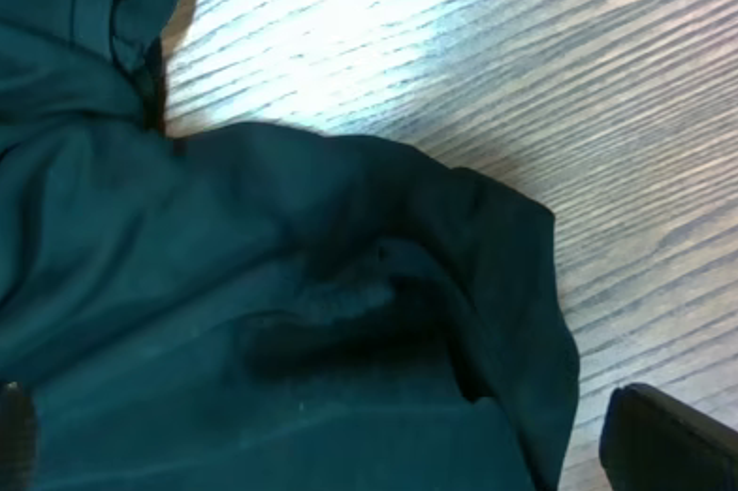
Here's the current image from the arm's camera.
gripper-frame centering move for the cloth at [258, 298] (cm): left: 2.6, then down: 7.6
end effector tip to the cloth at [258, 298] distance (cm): 16.4
